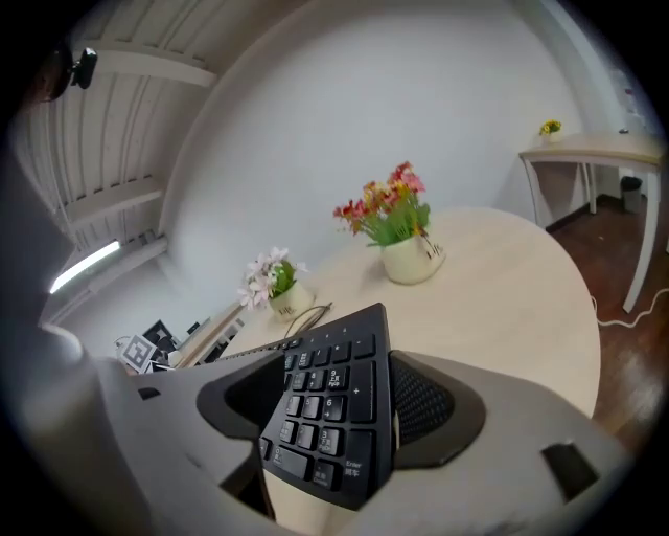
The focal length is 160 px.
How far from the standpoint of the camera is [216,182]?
130.2 cm

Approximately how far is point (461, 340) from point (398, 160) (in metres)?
1.172

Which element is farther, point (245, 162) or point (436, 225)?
point (245, 162)

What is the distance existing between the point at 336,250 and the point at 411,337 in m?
1.221

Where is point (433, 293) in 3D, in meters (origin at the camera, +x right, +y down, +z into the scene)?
(0.150, 0.036, 0.219)

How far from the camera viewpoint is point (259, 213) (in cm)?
136.7

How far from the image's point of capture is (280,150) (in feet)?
3.422

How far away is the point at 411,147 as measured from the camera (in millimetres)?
843

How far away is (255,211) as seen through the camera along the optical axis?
4.497 ft

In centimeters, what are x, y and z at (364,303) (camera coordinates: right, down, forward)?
(5.7, 6.6, 30.9)

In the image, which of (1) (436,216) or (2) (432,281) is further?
(1) (436,216)

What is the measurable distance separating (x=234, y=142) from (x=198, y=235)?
4.481 ft

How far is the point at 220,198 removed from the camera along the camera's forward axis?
4.544 feet

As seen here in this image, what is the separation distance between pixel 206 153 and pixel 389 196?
6.732 feet

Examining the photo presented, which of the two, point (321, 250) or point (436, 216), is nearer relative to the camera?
point (436, 216)

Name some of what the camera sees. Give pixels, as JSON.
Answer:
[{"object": "keyboard", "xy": [329, 382]}]

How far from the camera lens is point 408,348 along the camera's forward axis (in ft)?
0.559

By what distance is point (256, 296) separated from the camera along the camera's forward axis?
0.346m
